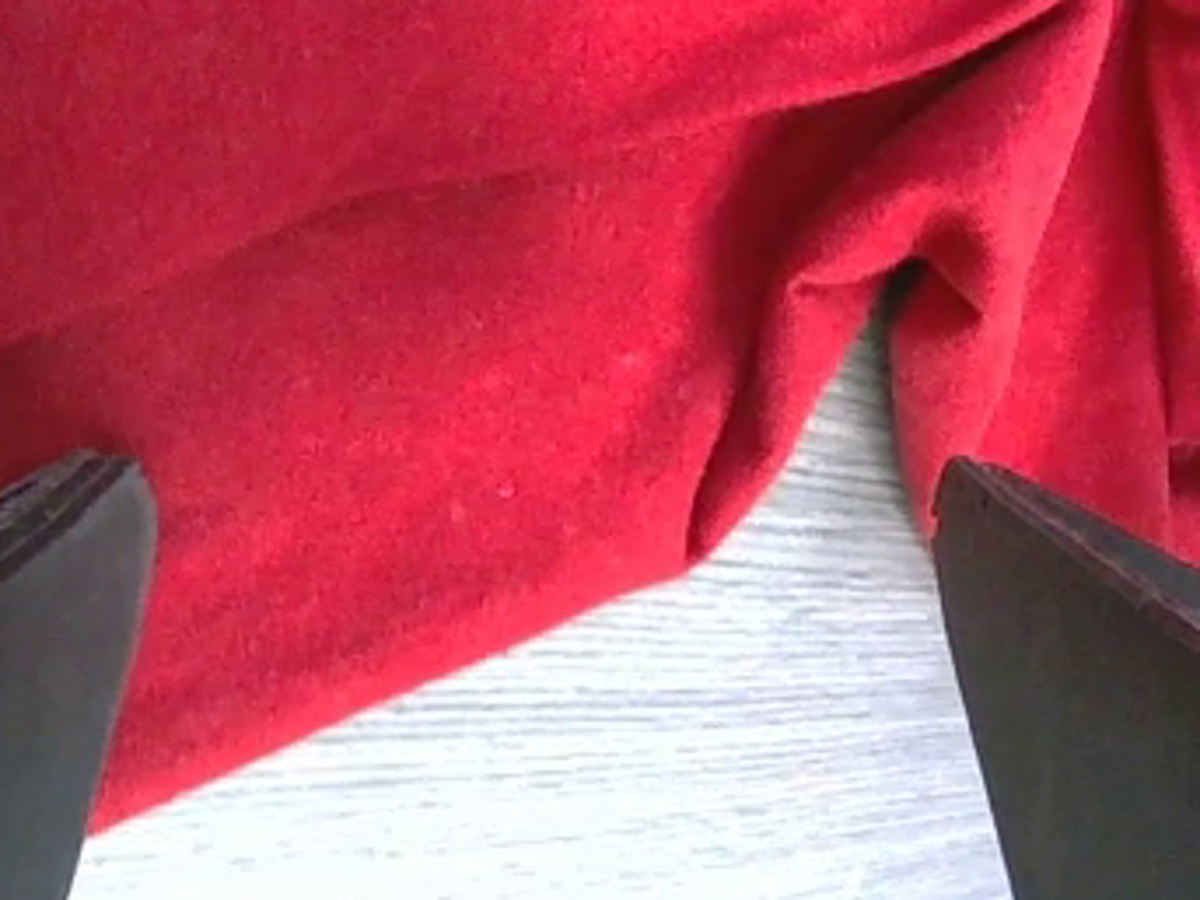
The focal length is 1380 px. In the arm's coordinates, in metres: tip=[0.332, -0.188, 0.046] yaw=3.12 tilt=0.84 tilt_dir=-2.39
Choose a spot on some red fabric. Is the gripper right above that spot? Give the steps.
Red fabric: pixel (348, 1)
Where the gripper would land: (387, 407)
Offset right in the image: about -0.007 m
Offset up in the image: about 0.051 m
Image right, in the arm's axes = (cos(yaw), sin(yaw)) = (cos(3.12), sin(3.12)) = (-1.000, 0.022)
Image up, in the arm's axes = (-sin(yaw), cos(yaw)) = (-0.022, -1.000)
Move = offset right * image right + offset up * image up = -0.007 * (-1.000, 0.022) + 0.051 * (-0.022, -1.000) = (0.006, -0.051) m
Target = tip + move = (0.332, -0.188) + (0.006, -0.051) = (0.338, -0.239) m
Distance to move = sqrt(0.006^2 + (-0.051)^2) = 0.051 m
Lined up (within 0.02 m)? 0.051 >= 0.02, so no
